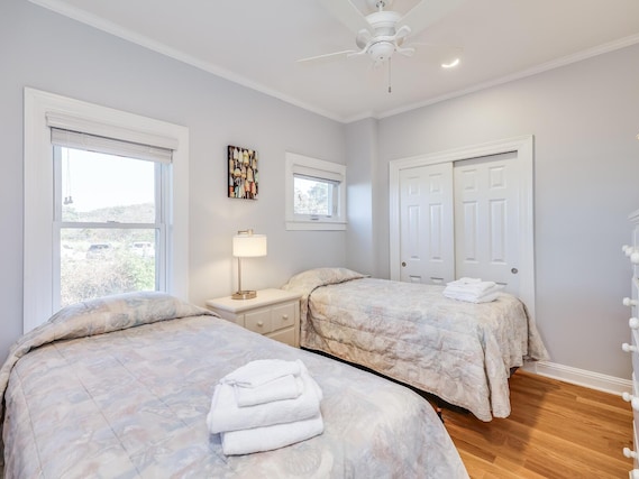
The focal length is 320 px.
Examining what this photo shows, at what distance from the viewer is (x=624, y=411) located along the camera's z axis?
2193mm

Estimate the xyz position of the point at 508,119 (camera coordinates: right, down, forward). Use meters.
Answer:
(1.74, -1.11, 2.95)

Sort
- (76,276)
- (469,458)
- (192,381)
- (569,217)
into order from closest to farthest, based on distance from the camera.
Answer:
(192,381) → (469,458) → (76,276) → (569,217)

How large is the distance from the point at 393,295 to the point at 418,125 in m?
2.00

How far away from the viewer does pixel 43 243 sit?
194 cm

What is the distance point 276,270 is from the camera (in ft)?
10.7

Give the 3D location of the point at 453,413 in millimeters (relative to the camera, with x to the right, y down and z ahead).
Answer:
(933, 1213, 2227)

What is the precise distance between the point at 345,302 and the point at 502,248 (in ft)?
5.29

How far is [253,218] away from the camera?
121 inches

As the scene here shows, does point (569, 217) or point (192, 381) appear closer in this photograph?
point (192, 381)

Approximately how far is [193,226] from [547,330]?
3.13 metres

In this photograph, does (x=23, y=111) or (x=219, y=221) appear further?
(x=219, y=221)

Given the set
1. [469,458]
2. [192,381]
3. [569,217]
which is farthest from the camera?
[569,217]

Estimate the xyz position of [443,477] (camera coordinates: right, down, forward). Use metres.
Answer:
(0.41, 0.79, 1.06)

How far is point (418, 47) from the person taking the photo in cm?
189

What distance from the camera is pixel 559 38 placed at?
2355mm

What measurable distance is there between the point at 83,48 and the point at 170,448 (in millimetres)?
2454

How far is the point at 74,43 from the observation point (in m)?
2.05

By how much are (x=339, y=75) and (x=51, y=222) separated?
8.08 feet

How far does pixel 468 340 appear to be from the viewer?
6.51 ft

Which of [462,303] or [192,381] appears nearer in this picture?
[192,381]

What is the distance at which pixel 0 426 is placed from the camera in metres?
1.39

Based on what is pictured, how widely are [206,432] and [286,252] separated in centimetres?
253
